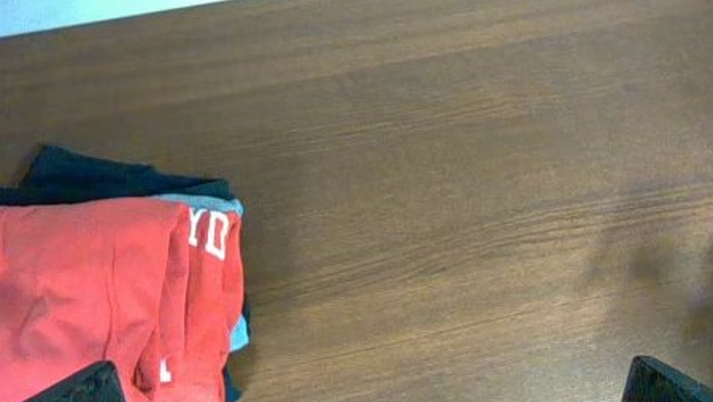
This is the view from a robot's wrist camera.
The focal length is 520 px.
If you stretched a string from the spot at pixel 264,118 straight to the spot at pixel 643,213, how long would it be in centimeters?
Best guess: 45.4 cm.

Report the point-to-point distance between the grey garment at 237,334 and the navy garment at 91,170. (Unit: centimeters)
The distance is about 26.6 cm.

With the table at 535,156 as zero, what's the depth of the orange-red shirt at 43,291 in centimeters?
Around -17.6 cm, I think.

